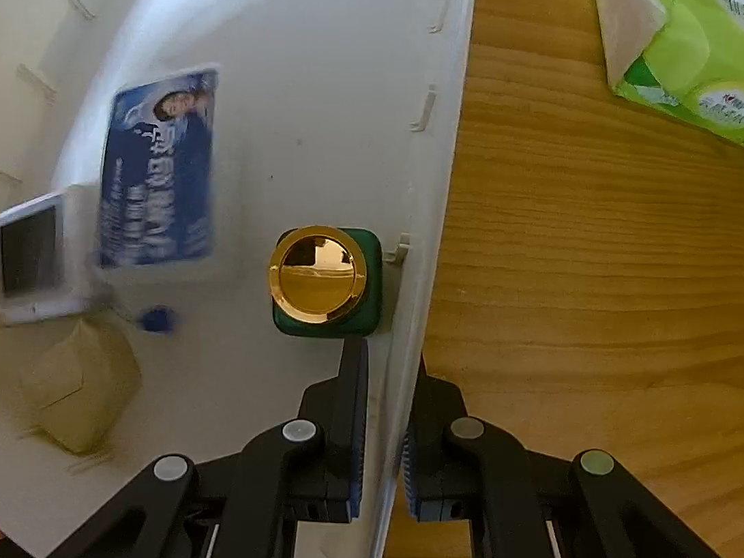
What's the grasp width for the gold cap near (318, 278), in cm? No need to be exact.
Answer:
Approx. 3 centimeters.
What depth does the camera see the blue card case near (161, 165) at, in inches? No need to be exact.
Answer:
Approx. 6 inches.
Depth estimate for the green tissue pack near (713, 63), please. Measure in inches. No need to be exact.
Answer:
Approx. 6 inches.
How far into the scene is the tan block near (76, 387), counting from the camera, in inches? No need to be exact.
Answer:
Approx. 6 inches.
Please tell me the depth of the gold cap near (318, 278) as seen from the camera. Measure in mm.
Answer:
Approx. 137 millimeters.
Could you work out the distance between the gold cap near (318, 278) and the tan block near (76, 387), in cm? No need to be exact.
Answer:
Approx. 12 centimeters.
